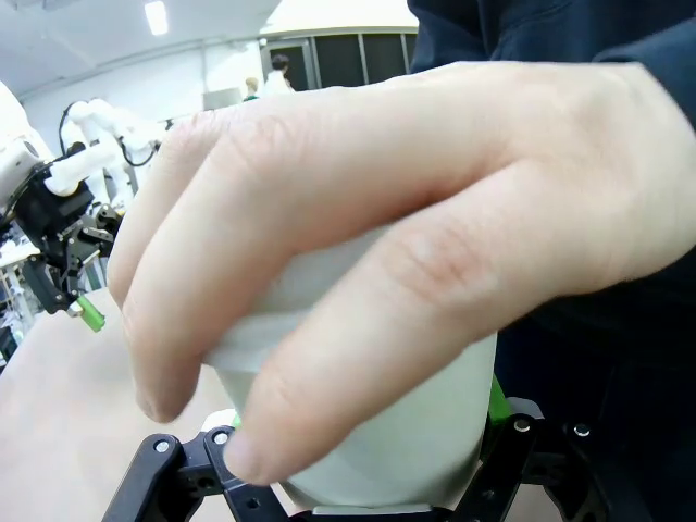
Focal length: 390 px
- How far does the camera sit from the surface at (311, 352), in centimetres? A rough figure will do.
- 6 centimetres.
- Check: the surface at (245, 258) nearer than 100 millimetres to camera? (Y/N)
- Y.
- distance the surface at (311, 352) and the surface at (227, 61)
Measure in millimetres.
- 6591 millimetres.
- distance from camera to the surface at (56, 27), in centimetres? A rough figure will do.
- 242 centimetres.
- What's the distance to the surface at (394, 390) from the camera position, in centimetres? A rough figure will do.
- 6 centimetres.
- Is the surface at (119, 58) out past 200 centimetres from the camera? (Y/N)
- Y.
